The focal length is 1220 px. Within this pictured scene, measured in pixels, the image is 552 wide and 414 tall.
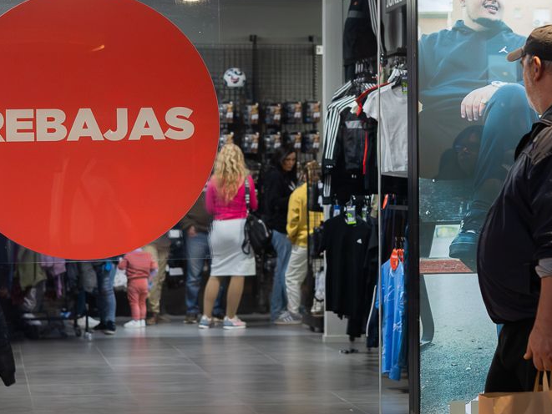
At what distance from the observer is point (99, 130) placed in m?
4.47

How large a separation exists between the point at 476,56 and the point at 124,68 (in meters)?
1.33

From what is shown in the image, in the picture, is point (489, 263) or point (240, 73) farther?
point (240, 73)

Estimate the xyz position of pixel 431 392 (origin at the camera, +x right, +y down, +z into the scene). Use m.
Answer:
(0.59, 0.71, 4.69)

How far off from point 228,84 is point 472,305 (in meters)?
1.25

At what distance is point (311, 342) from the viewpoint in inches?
184

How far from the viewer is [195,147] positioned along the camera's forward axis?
4526mm

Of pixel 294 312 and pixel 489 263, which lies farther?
pixel 294 312

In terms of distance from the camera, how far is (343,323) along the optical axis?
469cm

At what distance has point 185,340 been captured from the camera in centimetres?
457

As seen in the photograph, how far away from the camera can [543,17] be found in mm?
4660

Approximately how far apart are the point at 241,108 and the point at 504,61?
1.02 metres

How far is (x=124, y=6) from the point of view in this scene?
14.7ft

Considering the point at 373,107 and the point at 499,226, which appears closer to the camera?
the point at 499,226

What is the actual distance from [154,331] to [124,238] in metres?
0.37

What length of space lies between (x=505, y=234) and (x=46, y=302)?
6.04ft

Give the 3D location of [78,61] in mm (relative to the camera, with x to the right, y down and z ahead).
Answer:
(-725, -534, 4450)

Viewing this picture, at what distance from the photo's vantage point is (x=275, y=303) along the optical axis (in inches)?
184

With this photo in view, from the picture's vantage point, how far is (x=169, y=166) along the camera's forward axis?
451 cm

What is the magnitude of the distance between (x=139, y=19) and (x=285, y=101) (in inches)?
24.5

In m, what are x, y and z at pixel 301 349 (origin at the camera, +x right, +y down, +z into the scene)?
(0.10, 0.54, 4.65)
